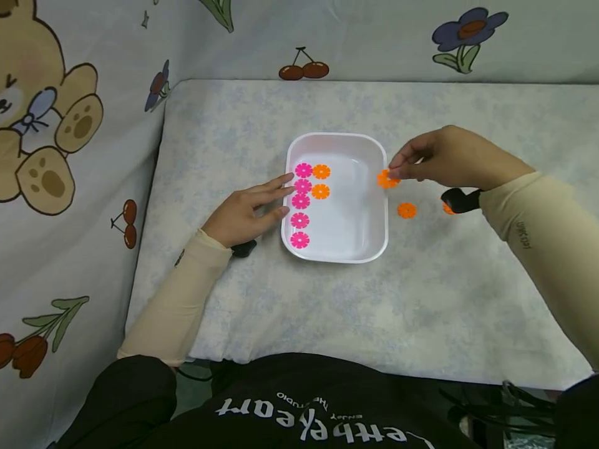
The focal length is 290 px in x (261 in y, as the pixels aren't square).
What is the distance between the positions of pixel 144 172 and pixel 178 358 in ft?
1.253

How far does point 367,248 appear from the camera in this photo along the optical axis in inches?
20.47

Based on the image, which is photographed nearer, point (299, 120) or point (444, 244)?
point (444, 244)

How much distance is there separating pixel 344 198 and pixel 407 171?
0.140 metres

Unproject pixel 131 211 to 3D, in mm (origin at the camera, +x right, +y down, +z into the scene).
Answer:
(-308, -27, 501)

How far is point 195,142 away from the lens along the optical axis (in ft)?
1.848

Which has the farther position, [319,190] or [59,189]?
[319,190]

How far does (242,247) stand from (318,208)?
158 mm

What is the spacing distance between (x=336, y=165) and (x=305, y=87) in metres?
0.206

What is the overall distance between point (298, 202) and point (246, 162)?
0.441 ft

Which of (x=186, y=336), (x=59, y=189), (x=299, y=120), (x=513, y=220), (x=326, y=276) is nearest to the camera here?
(x=59, y=189)

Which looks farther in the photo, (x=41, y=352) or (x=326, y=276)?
(x=326, y=276)

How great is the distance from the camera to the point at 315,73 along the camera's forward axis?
1.963 ft

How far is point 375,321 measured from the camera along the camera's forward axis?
491mm

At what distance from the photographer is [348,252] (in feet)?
1.690

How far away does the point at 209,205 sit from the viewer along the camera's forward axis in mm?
524

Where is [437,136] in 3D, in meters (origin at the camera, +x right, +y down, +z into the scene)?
(0.166, -0.119, 0.387)

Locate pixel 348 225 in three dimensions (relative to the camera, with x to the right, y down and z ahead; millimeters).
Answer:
(84, 2, 530)

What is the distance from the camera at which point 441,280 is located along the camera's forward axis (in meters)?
0.518

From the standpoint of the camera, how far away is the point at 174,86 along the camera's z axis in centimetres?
59.2

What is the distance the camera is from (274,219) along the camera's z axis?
0.444 meters

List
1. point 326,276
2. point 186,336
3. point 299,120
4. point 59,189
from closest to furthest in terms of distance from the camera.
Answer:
point 59,189
point 186,336
point 326,276
point 299,120

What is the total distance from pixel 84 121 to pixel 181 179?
25.2 centimetres
